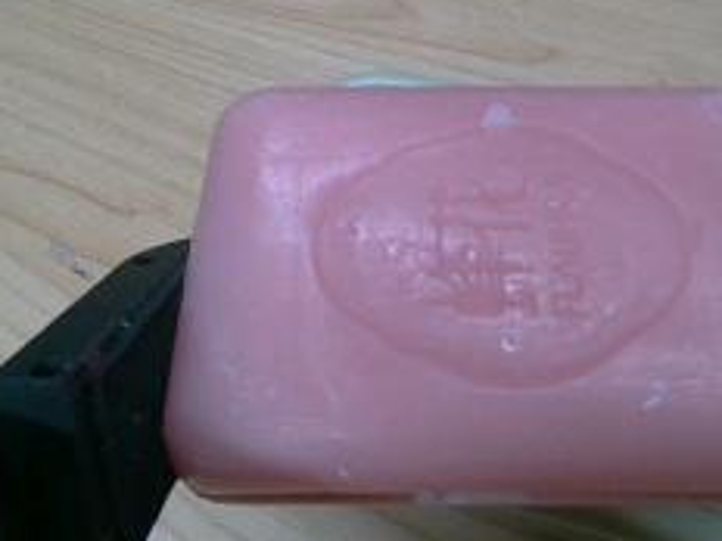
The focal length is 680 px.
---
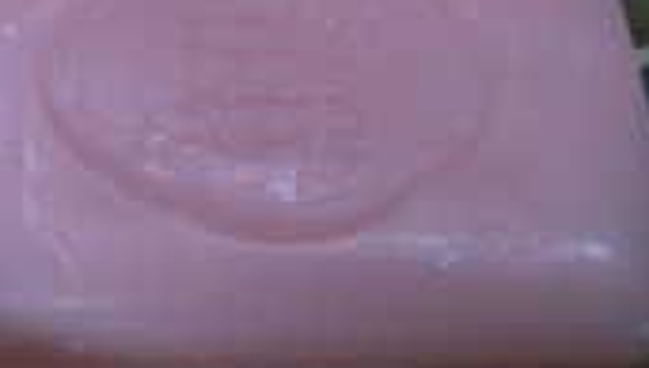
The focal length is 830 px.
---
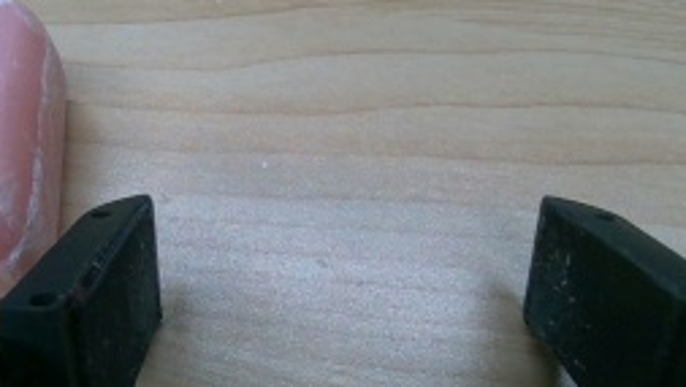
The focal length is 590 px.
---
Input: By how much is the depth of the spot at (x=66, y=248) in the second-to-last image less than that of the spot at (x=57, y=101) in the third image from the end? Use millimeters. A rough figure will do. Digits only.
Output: 140
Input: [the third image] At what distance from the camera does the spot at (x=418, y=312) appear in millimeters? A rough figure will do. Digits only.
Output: 107
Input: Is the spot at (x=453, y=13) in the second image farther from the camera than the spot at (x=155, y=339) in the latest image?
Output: no
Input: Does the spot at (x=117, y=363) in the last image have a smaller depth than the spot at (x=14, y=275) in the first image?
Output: yes
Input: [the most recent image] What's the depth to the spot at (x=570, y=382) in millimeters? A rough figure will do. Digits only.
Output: 102
